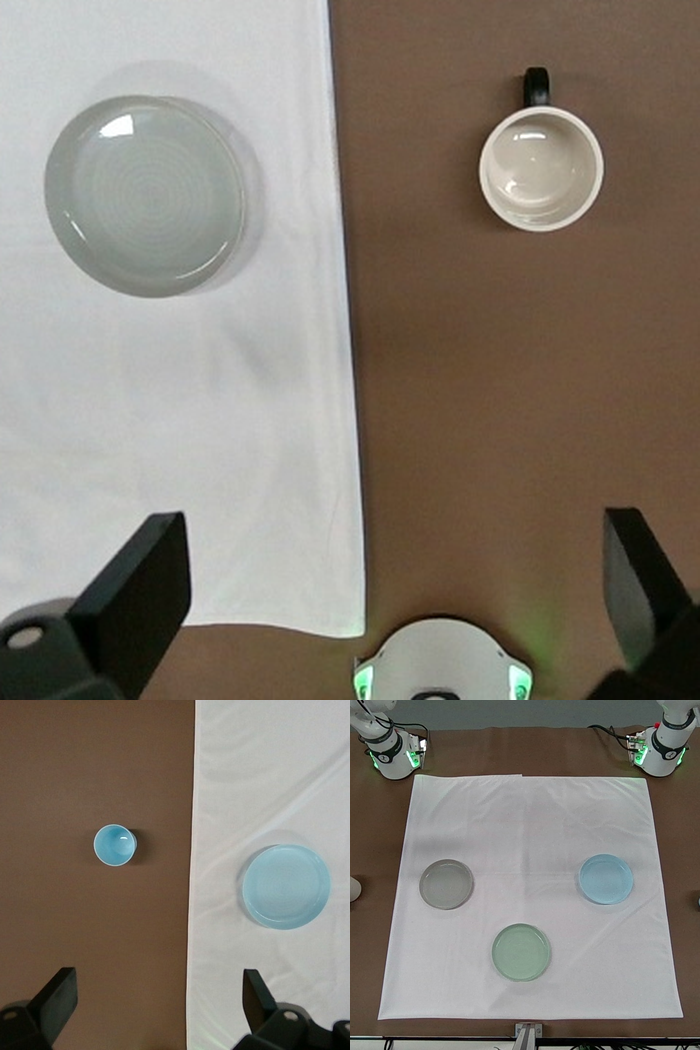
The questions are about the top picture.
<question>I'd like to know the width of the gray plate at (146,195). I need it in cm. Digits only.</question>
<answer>18</answer>
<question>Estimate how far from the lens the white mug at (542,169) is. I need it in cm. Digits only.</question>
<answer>61</answer>
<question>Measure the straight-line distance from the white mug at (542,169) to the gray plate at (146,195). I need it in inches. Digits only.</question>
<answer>14</answer>
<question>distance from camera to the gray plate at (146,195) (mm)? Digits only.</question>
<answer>639</answer>
